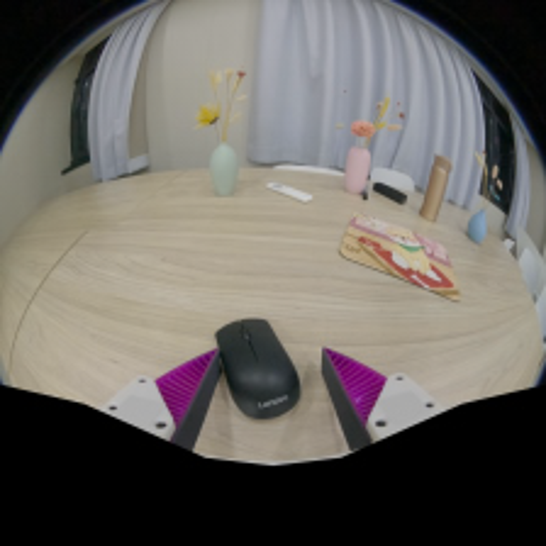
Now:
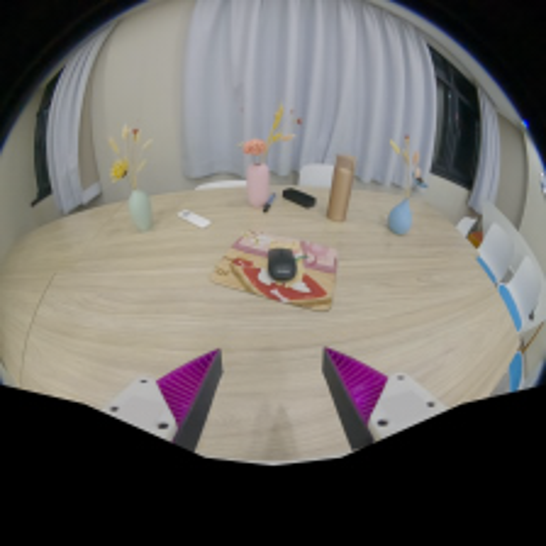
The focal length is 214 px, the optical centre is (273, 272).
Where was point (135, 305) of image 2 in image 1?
[233, 276]
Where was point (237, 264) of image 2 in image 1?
[365, 243]
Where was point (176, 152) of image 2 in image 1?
[242, 133]
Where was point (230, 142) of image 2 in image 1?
[303, 132]
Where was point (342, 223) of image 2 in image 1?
[434, 223]
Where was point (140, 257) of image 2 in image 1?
[227, 219]
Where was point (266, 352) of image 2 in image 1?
[429, 342]
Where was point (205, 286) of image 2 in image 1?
[337, 261]
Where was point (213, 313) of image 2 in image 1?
[359, 294]
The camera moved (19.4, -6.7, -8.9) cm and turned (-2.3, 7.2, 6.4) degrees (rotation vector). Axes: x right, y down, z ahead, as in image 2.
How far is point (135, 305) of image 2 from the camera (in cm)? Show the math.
Same point in image 1: (233, 276)
Lens distortion: too large to triangulate
Estimated depth ≈ 36.7 cm
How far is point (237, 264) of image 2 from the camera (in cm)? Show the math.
Same point in image 1: (365, 243)
Lens distortion: too large to triangulate
Estimated depth ≈ 46.9 cm
